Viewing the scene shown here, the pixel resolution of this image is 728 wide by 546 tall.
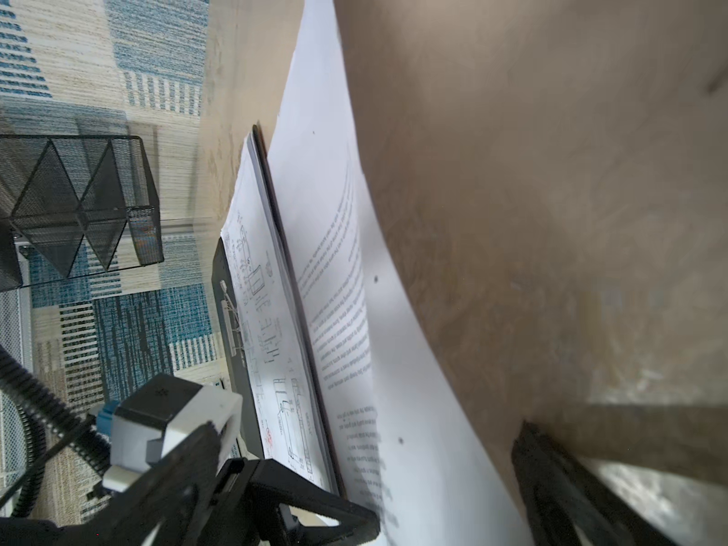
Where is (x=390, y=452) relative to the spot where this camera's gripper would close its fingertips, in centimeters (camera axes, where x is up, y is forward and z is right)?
(-4.1, 7.2, 1.4)

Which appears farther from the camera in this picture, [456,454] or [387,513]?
[387,513]

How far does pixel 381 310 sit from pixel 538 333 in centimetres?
7.6

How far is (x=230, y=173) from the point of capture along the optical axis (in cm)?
38.6

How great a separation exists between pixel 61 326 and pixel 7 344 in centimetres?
9.7

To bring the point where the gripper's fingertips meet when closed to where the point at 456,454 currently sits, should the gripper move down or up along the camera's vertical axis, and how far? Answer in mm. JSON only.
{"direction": "down", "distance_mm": 19}

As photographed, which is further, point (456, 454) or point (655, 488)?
point (456, 454)

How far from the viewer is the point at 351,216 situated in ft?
0.535

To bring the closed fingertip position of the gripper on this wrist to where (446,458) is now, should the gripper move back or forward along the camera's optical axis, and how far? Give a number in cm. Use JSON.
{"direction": "forward", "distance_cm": 3.6}

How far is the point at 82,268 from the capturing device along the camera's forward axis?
0.781 meters

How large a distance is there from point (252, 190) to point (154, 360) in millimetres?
733

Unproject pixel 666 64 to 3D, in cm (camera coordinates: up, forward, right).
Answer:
(3.9, 6.0, 6.0)

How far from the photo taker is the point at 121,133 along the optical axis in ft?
1.792

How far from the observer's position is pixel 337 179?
0.552ft

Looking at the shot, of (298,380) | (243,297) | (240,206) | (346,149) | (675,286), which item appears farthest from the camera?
(243,297)

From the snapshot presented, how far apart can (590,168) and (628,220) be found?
0.046 ft

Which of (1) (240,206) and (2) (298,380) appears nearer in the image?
(2) (298,380)

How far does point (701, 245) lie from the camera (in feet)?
0.195

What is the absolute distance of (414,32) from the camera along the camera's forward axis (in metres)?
0.110

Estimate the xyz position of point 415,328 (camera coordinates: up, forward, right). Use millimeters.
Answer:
(-22, 134, 23)

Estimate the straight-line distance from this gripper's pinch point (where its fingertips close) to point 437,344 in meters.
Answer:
0.048

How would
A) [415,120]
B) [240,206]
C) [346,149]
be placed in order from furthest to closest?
[240,206] > [346,149] > [415,120]

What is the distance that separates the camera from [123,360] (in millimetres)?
776

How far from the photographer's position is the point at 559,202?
0.260 ft

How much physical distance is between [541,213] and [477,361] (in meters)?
0.052

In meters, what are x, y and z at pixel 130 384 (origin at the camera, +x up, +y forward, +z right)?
(-0.259, 0.773, -0.577)

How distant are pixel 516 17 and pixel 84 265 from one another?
3.361 feet
